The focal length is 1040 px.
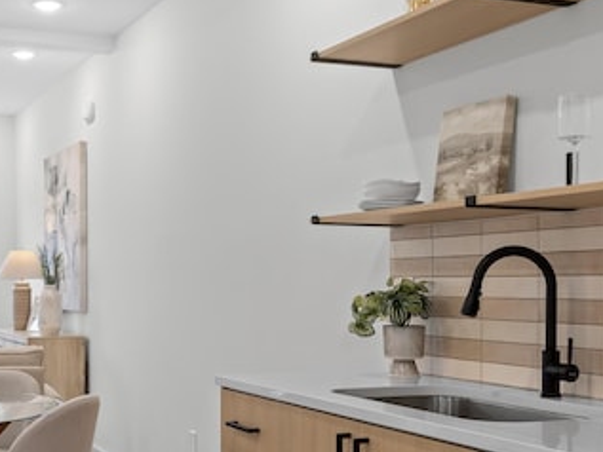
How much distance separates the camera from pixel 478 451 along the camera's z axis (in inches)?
76.7

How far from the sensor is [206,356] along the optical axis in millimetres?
4813

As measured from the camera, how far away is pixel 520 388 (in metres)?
2.71

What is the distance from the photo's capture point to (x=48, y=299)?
6.80m

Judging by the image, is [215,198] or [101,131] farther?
[101,131]

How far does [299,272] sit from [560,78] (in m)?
1.51

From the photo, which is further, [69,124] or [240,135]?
[69,124]

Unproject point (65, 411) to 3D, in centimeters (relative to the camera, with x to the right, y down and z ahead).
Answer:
(-74, 58, 318)

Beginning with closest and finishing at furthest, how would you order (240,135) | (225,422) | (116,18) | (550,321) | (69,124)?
(550,321) < (225,422) < (240,135) < (116,18) < (69,124)

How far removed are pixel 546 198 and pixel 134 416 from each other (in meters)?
3.95

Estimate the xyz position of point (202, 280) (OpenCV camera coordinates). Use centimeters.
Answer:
(-46, 25, 486)

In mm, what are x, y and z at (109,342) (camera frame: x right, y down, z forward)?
(-1164, 708, 6212)

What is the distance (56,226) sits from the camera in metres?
7.33

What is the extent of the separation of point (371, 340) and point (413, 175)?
1.89ft

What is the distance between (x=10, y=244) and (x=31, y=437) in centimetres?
601

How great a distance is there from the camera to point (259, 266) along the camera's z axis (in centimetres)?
428

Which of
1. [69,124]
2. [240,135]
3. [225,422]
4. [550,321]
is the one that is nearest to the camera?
[550,321]

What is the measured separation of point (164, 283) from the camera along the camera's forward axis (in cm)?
532

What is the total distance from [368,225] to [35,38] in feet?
11.5

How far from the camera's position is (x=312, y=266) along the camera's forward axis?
385 centimetres

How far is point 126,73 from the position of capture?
5958 mm

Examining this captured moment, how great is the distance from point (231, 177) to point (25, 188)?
14.4ft

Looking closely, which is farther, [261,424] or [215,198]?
[215,198]
